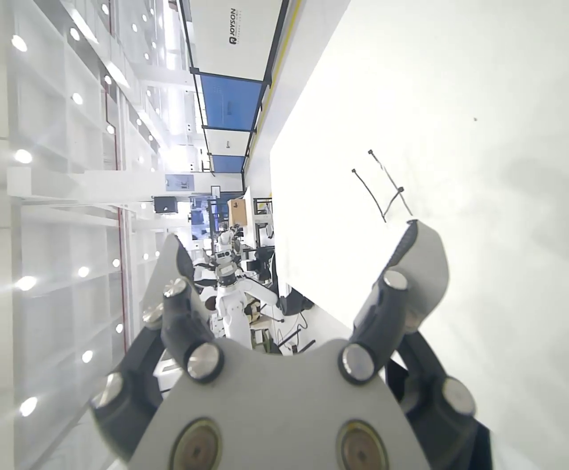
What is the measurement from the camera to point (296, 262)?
725mm

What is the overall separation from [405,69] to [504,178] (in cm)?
18.2

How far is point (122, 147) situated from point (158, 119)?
1187 millimetres

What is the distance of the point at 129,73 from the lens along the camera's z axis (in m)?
3.88

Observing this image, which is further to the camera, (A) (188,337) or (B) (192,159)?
(B) (192,159)

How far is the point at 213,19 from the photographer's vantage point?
83.38 inches

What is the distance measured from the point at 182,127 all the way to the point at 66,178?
264.4 centimetres

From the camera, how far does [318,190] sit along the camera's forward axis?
0.52 meters

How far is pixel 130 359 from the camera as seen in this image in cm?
7.1

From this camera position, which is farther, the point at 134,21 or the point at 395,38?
the point at 134,21

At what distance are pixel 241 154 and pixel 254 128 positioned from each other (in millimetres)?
1032

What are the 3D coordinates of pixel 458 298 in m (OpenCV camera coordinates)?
(0.168, 0.083, 0.209)

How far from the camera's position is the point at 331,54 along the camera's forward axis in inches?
15.80

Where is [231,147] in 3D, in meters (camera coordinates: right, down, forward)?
(-1.497, -1.594, 4.311)

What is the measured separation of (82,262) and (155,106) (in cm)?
366.5

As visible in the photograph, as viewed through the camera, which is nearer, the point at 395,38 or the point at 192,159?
the point at 395,38

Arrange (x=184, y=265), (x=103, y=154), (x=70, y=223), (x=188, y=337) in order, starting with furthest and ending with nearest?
(x=103, y=154)
(x=70, y=223)
(x=184, y=265)
(x=188, y=337)

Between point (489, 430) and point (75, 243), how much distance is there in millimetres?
4875

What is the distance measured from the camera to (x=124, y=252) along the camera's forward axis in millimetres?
4086

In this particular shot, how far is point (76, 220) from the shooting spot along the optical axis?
3230mm

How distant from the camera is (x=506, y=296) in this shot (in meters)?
0.17

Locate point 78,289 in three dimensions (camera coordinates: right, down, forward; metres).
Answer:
(-3.568, 1.119, 3.190)

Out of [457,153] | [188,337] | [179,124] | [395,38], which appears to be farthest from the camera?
[179,124]
